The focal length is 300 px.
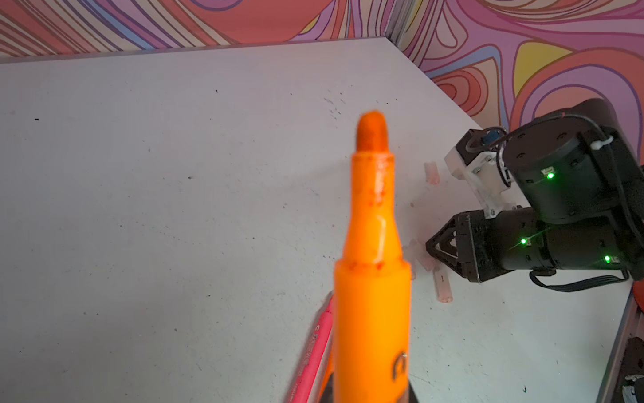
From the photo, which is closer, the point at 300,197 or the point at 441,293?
the point at 441,293

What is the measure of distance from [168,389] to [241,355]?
0.180 feet

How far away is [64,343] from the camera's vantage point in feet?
0.832

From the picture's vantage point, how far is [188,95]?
1.475 ft

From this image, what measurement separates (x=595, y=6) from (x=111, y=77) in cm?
73.7

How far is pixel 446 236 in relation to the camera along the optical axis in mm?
336

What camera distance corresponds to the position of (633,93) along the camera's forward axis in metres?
0.439

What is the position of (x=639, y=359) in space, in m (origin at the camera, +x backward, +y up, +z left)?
(-0.341, -0.206, -0.443)

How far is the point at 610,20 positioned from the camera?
1.452 ft

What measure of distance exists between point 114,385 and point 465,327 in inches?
13.28

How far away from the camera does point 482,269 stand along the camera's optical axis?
26.8cm

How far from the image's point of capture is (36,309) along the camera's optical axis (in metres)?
0.264

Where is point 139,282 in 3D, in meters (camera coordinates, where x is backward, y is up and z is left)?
(-0.290, -0.069, 0.159)

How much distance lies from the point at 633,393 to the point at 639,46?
485 millimetres

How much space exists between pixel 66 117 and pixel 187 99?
12.5 cm

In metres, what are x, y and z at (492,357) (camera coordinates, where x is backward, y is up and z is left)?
(-0.311, -0.169, -0.199)

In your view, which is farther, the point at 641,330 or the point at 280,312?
the point at 641,330

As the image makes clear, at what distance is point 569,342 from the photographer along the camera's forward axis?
343 millimetres

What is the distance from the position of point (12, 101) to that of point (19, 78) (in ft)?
0.123

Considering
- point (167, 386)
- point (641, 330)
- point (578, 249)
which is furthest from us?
point (641, 330)

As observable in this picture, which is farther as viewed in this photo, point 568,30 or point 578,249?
point 568,30

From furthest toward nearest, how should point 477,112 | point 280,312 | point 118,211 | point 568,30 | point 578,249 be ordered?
1. point 477,112
2. point 568,30
3. point 118,211
4. point 280,312
5. point 578,249

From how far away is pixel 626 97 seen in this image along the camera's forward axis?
44.8 cm
